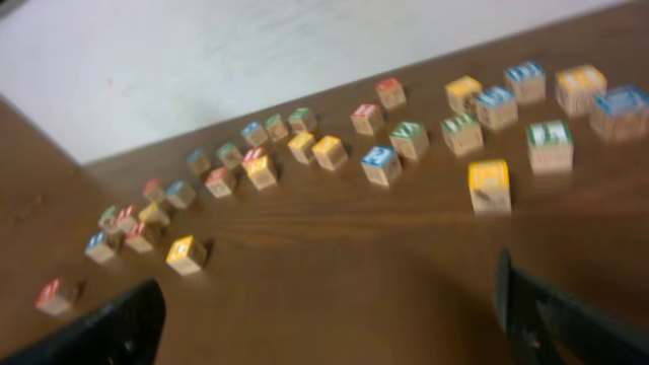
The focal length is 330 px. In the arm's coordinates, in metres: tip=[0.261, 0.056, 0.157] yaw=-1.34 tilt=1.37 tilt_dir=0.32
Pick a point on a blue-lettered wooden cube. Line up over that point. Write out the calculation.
Blue-lettered wooden cube: at (621, 113)
Going straight down, the gripper lands: below the image
Error right in the image ≈ 0.216 m
Error up in the image ≈ 0.200 m
Image right, in the arm's axes = (cos(yaw), sin(yaw)) = (cos(-1.34), sin(-1.34)) = (0.229, -0.973)
Image up, in the arm's axes = (-sin(yaw), cos(yaw)) = (0.973, 0.229)
Move = error right × image right + error up × image up = 0.216 × (0.229, -0.973) + 0.200 × (0.973, 0.229) = (0.244, -0.164) m
Goal = tip + move = (0.261, 0.056) + (0.244, -0.164) = (0.505, -0.108) m
Length of the move = √(0.244² + (-0.164)²) = 0.294 m
Lined up to begin with (within 0.02 m)? 0.294 ≥ 0.02, so no
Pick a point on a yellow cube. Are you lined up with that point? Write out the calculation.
Yellow cube: at (330, 152)
Going straight down, the gripper lands: below the image
Error right in the image ≈ -0.047 m
Error up in the image ≈ 0.296 m
Image right, in the arm's axes = (cos(yaw), sin(yaw)) = (cos(-1.34), sin(-1.34)) = (0.229, -0.973)
Image up, in the arm's axes = (-sin(yaw), cos(yaw)) = (0.973, 0.229)
Move = error right × image right + error up × image up = -0.047 × (0.229, -0.973) + 0.296 × (0.973, 0.229) = (0.277, 0.114) m
Goal = tip + move = (0.261, 0.056) + (0.277, 0.114) = (0.538, 0.170) m
Length of the move = √(0.277² + 0.114²) = 0.300 m
Lined up (within 0.02 m)? 0.300 ≥ 0.02, so no
